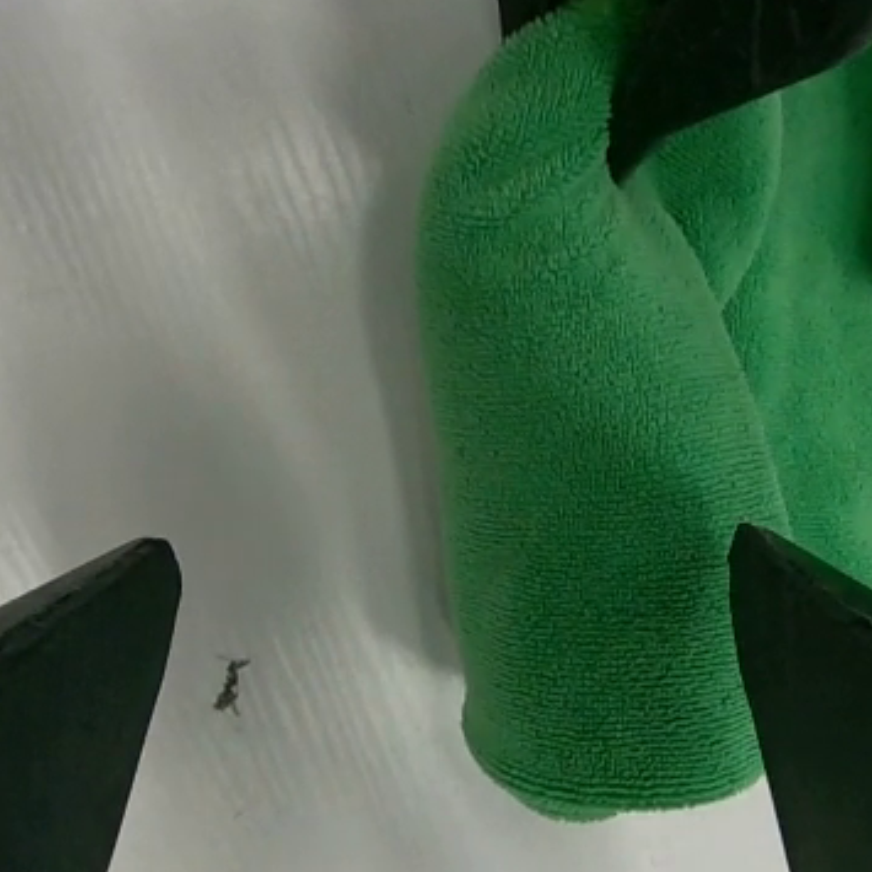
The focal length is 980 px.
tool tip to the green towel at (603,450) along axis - 19 mm
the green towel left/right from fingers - right: 25 mm
